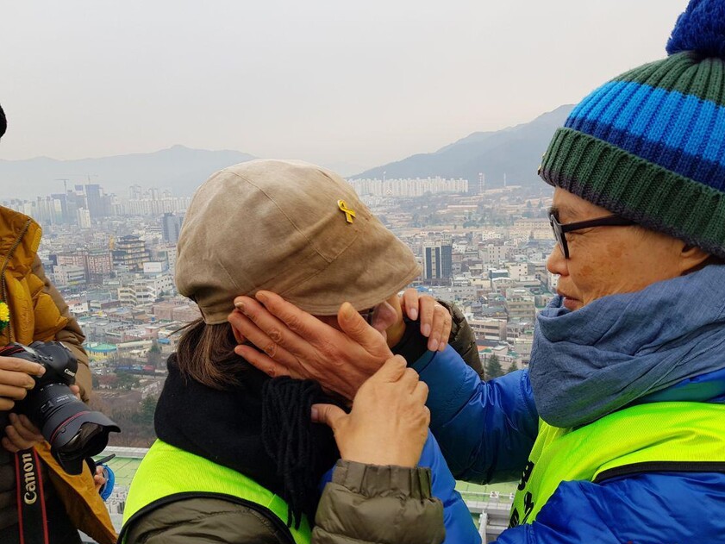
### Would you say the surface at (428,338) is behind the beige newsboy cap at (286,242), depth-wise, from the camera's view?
Yes

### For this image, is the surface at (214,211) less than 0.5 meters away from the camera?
No

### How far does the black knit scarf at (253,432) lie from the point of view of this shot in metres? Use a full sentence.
From where the picture was taken, the black knit scarf at (253,432) is about 0.881 meters away.

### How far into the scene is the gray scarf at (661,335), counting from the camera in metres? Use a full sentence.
From where the picture was taken, the gray scarf at (661,335) is about 0.857 meters away.

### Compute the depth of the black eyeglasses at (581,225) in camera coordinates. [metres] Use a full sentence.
In this image, the depth of the black eyeglasses at (581,225) is roughly 0.939 meters.

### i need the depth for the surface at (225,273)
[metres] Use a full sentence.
The distance from the camera to the surface at (225,273) is 0.868 meters.

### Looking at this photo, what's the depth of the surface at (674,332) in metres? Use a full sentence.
Relative to the camera, the surface at (674,332) sits at a depth of 0.849 meters.

